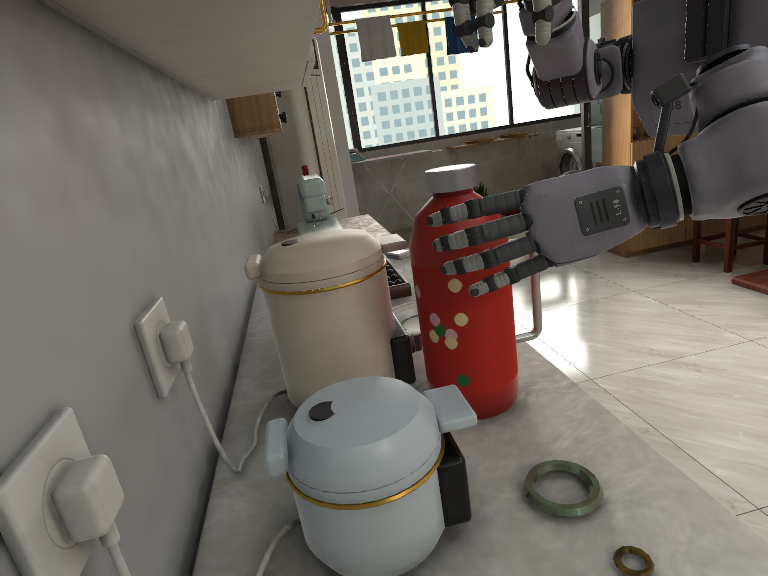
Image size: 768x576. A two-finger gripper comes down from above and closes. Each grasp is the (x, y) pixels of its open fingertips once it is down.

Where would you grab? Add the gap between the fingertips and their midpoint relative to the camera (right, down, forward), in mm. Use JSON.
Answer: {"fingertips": [[514, 487], [613, 496]], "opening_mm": 90, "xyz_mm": [173, 198, 471]}

